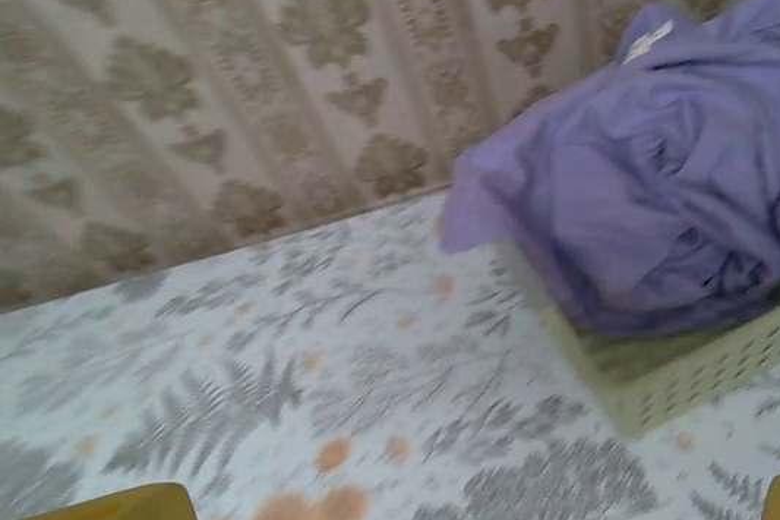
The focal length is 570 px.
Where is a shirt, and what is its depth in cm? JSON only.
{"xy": [688, 186], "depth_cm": 34.5}
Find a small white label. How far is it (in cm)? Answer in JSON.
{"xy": [649, 37], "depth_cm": 35.9}
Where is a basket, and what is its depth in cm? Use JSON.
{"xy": [703, 362], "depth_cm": 28.1}
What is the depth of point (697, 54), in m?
0.344
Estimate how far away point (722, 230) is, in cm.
33.4
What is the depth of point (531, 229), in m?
0.371
